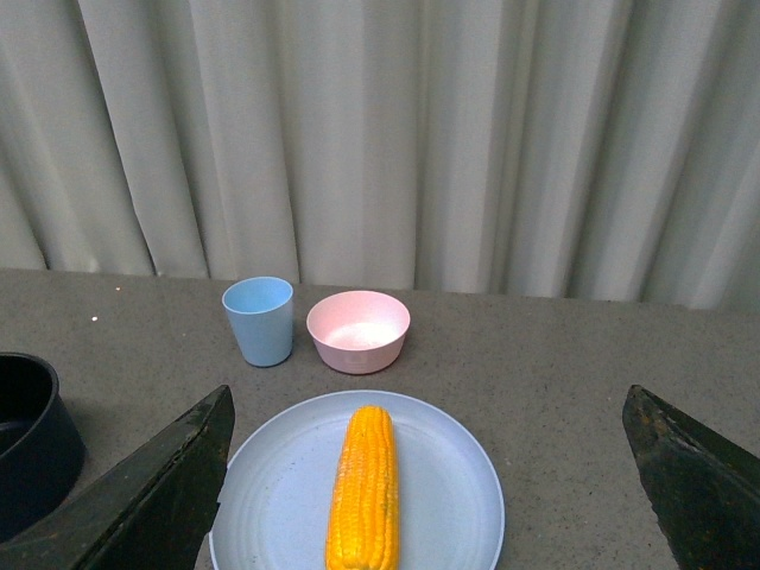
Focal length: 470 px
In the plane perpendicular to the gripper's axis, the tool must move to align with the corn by 20 mm to the left and 229 mm down.
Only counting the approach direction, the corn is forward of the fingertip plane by 152 mm.
